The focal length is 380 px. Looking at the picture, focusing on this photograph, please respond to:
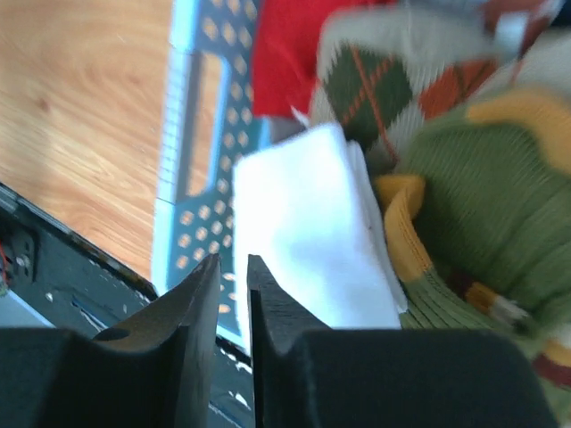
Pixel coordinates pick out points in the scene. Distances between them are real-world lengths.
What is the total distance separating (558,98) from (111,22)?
0.310m

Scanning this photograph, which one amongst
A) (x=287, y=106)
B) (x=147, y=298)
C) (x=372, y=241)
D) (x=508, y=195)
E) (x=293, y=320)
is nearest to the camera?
(x=293, y=320)

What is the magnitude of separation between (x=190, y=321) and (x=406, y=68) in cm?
12.2

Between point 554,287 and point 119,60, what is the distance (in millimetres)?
319

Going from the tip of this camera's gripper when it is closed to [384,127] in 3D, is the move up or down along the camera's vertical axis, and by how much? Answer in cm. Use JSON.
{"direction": "up", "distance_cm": 5.4}

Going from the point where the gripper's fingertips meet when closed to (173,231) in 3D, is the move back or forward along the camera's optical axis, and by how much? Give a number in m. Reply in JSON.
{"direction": "forward", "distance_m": 0.067}

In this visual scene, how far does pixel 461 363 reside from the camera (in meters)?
0.033

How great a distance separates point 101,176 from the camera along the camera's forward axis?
34.5cm

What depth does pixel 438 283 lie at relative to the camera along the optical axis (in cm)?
14.1

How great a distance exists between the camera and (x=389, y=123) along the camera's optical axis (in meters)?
0.157

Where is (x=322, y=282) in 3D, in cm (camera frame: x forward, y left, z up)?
(15.1, -1.4, -2.7)

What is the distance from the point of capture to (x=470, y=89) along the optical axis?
148mm

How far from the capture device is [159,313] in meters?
0.084

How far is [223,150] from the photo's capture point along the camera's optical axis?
0.750 feet

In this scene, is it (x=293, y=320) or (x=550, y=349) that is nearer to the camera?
(x=293, y=320)

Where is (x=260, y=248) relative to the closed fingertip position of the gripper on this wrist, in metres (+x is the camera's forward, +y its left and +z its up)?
(0.017, -0.009, 0.004)

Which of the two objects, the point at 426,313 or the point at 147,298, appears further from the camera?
the point at 147,298

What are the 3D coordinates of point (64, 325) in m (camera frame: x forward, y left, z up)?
(0.423, 0.257, -0.130)

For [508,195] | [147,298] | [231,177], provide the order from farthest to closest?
[147,298] → [231,177] → [508,195]

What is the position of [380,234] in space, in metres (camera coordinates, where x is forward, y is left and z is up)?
(0.152, -0.036, -0.008)

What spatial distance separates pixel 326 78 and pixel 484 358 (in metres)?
0.137

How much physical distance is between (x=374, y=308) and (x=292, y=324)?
0.073m

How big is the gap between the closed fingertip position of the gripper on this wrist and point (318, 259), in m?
0.033

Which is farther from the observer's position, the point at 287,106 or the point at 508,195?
the point at 287,106

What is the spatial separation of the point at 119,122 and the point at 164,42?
8.3cm

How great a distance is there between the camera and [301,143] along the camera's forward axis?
6.19 inches

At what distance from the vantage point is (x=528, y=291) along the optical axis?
0.131 m
